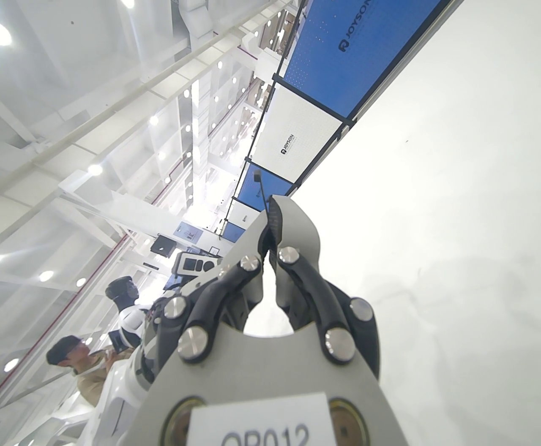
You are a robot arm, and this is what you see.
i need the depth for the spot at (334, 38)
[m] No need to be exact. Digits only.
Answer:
1.8
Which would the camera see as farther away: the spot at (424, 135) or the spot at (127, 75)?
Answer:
spot at (127, 75)
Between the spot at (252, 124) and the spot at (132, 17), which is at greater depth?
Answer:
spot at (252, 124)
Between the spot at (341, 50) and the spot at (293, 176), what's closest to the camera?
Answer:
spot at (341, 50)
